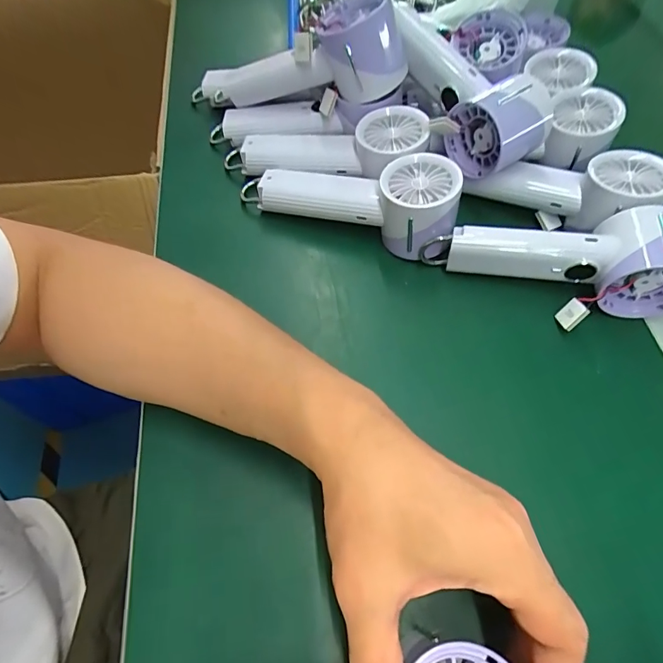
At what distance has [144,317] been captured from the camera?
0.854 feet

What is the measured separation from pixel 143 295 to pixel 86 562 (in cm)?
29.0

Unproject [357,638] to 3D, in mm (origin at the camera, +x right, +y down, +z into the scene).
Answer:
(11, 130, 176)

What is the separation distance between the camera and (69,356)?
10.48 inches

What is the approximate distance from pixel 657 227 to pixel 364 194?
0.700ft

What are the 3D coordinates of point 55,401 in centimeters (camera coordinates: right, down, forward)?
(-66.6, 16.9, 101.0)

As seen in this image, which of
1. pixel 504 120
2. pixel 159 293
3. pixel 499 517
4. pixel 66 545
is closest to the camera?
pixel 499 517

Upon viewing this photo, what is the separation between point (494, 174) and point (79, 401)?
105.1cm

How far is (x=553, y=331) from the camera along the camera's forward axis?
336 millimetres

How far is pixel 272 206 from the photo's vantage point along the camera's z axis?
0.386 metres

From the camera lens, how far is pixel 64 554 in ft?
1.268

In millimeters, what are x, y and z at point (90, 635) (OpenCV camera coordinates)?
(-199, 251, 341)

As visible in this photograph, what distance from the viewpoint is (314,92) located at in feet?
1.320

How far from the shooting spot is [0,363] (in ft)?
1.660

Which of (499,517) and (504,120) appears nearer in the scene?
(499,517)

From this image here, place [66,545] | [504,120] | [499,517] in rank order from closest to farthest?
1. [499,517]
2. [504,120]
3. [66,545]

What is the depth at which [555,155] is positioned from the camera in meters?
0.384

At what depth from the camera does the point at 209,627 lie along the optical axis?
0.240m

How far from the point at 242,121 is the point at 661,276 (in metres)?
0.392

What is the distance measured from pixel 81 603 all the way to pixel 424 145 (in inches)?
19.42

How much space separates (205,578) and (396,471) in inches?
6.03

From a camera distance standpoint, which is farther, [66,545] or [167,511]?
[66,545]

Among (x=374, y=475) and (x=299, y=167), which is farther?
(x=299, y=167)
